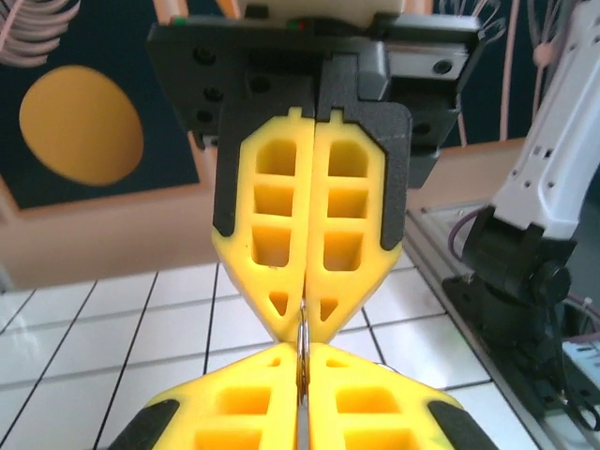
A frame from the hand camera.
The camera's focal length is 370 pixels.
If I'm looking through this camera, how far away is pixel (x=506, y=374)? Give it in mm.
371
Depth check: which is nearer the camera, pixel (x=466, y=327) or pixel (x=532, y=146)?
pixel (x=532, y=146)
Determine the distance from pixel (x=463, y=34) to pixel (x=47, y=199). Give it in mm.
690
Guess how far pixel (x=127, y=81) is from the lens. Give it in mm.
546
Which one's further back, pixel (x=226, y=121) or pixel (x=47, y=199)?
pixel (x=47, y=199)
